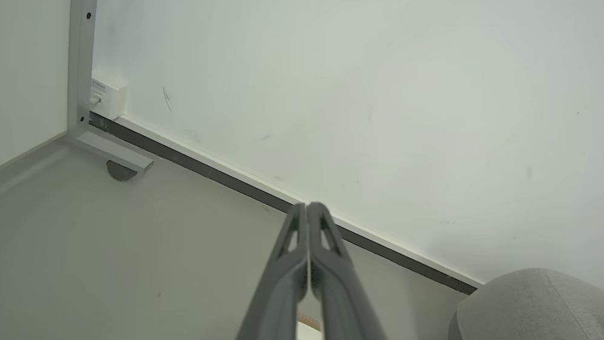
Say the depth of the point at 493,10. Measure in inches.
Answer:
22.8 inches.
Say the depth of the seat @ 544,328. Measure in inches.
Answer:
19.4 inches.
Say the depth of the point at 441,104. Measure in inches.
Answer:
26.6 inches.
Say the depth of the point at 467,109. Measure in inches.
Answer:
26.5 inches.
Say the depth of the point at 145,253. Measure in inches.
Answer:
23.2 inches.
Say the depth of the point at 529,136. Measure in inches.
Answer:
26.8 inches.
